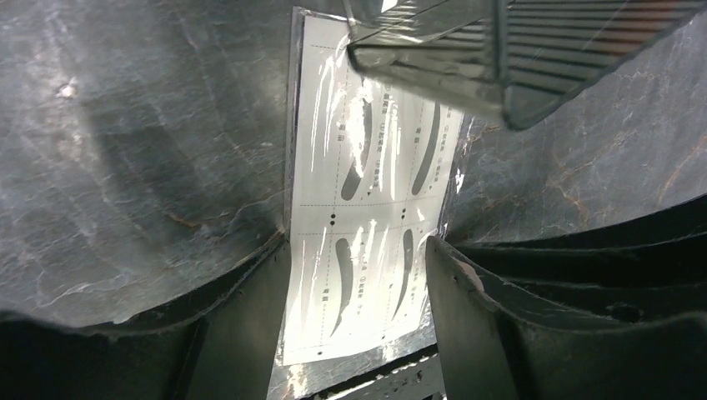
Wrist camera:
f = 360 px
(1) From this vantage point, how far off is point [215, 158]?
Solution: 12.6 centimeters
(2) point [577, 173] further than 10 centimeters from cam
True or false?
Solution: True
(3) Please tell me the depth of point [348, 331] as seen from the camera.
Solution: 18.8 centimeters
(4) Checking: how far is point [92, 240] from my camera right now?
Solution: 11.7 centimeters
